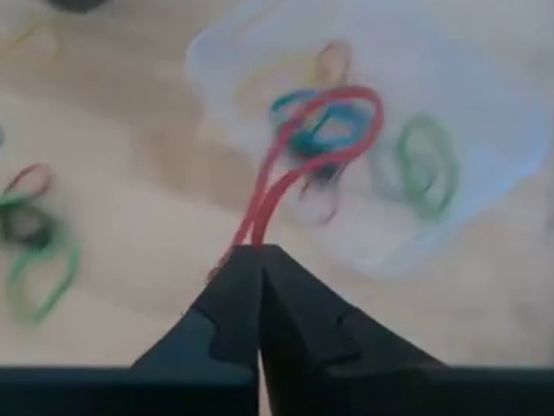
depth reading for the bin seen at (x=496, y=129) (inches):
15.1
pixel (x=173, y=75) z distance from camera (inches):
15.8
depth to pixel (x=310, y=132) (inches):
15.1
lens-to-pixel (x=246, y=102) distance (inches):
15.5
